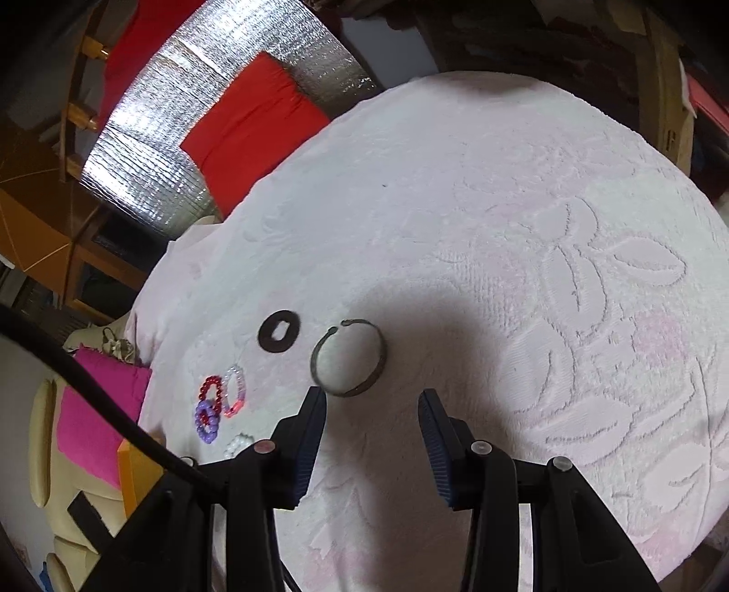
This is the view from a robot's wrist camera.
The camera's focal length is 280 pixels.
Is the camera more than 0.9 meters away from the spot at 301,93? (Y/N) N
Could you work out the distance between the spot at 460,460 and the spot at 522,519? Use a full sentence. The estimated distance from the spot at 522,519 to the spot at 460,460 is 0.084 meters.
What's the depth of the spot at 513,229 in this frame? Use a full sentence. The distance between the lens and the spot at 513,229 is 0.167 meters.
what is distance of the spot at 522,519 to the camera
Use a full sentence. Seen from the camera, the spot at 522,519 lies at a depth of 0.100 meters.
Find the difference in distance from the camera, the spot at 543,342 versus the spot at 460,460. Use a full sentence. In this image, the spot at 543,342 is behind the spot at 460,460 by roughly 0.060 meters.
Distance from the spot at 513,229 to the spot at 543,342? Reply in plain English. Straight-line distance, the spot at 543,342 to the spot at 513,229: 0.083 meters.
The spot at 456,225 is how far from the camera? Use a full sentence. The spot at 456,225 is at a depth of 0.196 meters.
